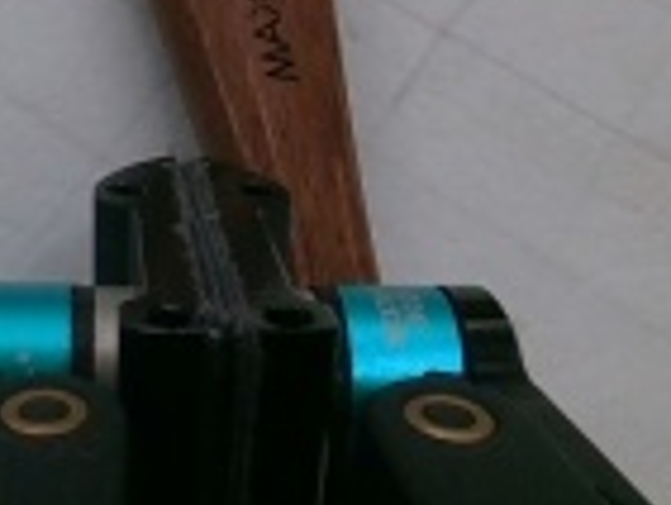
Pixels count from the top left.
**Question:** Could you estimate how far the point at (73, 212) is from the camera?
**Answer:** 11.6 cm

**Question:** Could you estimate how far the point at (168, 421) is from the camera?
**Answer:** 7.6 cm

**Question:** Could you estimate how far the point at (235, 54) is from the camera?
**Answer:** 10.0 cm

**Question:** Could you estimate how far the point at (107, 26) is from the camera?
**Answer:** 12.6 cm

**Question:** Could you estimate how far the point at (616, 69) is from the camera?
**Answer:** 13.8 cm

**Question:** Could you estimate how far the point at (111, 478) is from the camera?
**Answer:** 6.2 cm

